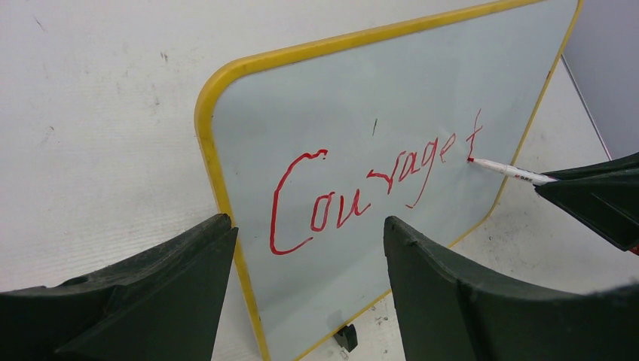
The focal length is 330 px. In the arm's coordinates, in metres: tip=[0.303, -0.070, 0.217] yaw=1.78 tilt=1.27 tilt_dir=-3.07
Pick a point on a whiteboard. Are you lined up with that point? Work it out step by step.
Whiteboard: at (353, 114)
Where the gripper would land if lowered straight down: (276, 239)
Error right in the image ~ 0.027 m
Error up in the image ~ 0.064 m
Image right, in the arm's axes = (cos(yaw), sin(yaw)) = (cos(1.78), sin(1.78)) = (-0.208, 0.978)
Image up, in the arm's axes = (-sin(yaw), cos(yaw)) = (-0.978, -0.208)
Move = error right * image right + error up * image up = 0.027 * (-0.208, 0.978) + 0.064 * (-0.978, -0.208) = (-0.068, 0.013) m
Goal = tip + move = (0.303, -0.070) + (-0.068, 0.013) = (0.235, -0.057) m
Length of the move = sqrt((-0.068)**2 + 0.013**2) = 0.069 m
Lined up (within 0.02 m)? 0.069 >= 0.02, so no
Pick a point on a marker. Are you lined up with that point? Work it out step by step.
Marker: at (518, 173)
Where the gripper would land if lowered straight down: (276, 239)
Error right in the image ~ 0.222 m
Error up in the image ~ 0.078 m
Image right, in the arm's axes = (cos(yaw), sin(yaw)) = (cos(1.78), sin(1.78)) = (-0.208, 0.978)
Image up, in the arm's axes = (-sin(yaw), cos(yaw)) = (-0.978, -0.208)
Move = error right * image right + error up * image up = 0.222 * (-0.208, 0.978) + 0.078 * (-0.978, -0.208) = (-0.122, 0.201) m
Goal = tip + move = (0.303, -0.070) + (-0.122, 0.201) = (0.181, 0.131) m
Length of the move = sqrt((-0.122)**2 + 0.201**2) = 0.235 m
Lined up (within 0.02 m)? 0.235 >= 0.02, so no
